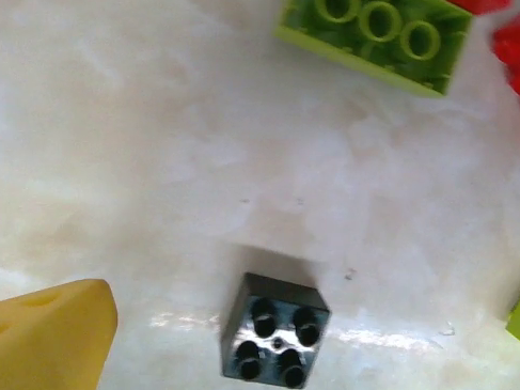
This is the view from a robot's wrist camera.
Measured against the claw, the lone black brick located at <276, 327> lies left.
To be aimed dead at the lone black brick located at <276, 327>, I should move in my camera view down.
Counting only the direction the gripper points, the lone black brick located at <276, 327> is ahead of the jaw tips by 3 cm.
